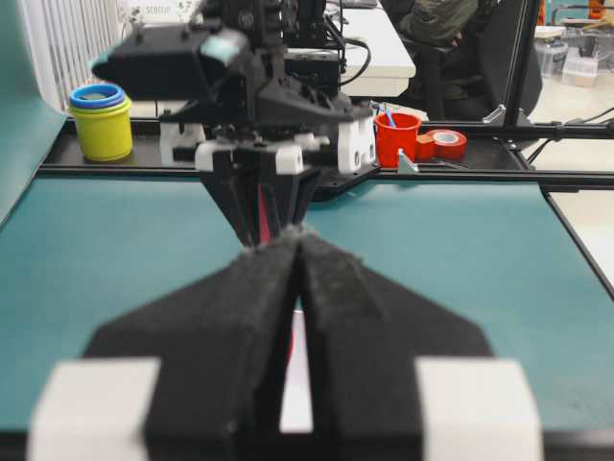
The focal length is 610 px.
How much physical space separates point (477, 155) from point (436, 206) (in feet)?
0.591

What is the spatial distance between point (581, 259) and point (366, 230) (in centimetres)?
21.9

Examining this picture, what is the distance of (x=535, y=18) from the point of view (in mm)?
807

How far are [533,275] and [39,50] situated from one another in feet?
2.285

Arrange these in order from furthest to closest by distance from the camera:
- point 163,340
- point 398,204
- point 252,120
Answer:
1. point 398,204
2. point 252,120
3. point 163,340

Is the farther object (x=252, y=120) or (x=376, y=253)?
(x=376, y=253)

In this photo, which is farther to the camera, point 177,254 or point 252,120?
point 177,254

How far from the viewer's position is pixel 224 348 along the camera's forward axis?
0.062 meters

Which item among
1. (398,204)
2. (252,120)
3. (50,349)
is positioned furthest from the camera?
(398,204)

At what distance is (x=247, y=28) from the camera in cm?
32.1

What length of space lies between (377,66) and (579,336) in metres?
0.824

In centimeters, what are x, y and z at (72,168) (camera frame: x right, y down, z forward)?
(-27.7, -7.2, 75.7)

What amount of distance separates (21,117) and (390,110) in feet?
1.619

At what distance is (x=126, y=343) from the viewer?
64 mm

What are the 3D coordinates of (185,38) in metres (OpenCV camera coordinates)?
(-0.049, -0.084, 0.273)

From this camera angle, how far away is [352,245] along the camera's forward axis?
0.631 meters

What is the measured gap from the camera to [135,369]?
0.197ft

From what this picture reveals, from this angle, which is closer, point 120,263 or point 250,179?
point 250,179

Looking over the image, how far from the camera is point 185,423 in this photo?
0.054m

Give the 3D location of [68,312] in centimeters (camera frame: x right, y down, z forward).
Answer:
(-20.0, 7.6, 53.7)

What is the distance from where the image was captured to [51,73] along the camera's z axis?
879mm

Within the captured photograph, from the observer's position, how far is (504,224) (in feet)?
2.199

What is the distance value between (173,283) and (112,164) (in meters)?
0.276
